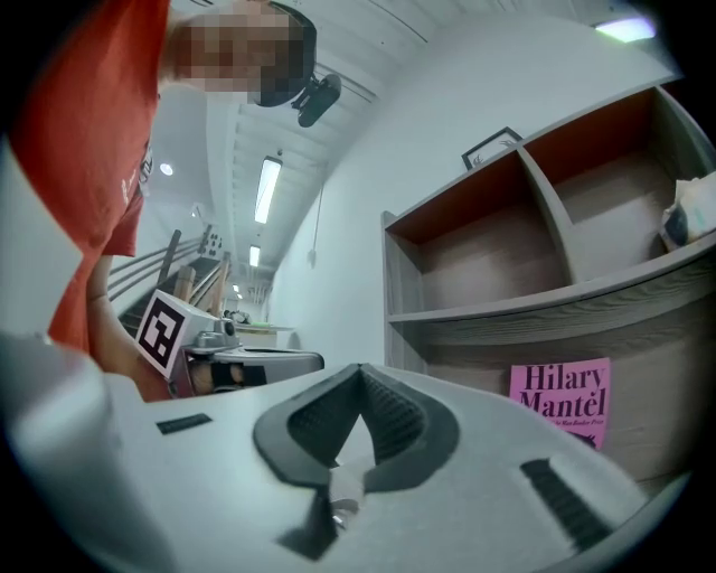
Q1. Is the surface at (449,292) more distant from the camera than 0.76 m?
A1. no

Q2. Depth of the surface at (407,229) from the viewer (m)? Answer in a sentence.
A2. Along the camera's viewing axis, the surface at (407,229) is 0.393 m out.

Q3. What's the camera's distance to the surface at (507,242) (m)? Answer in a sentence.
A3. The distance from the camera to the surface at (507,242) is 0.269 m.

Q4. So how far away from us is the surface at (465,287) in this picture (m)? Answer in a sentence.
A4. From the lens, the surface at (465,287) is about 0.334 m away.

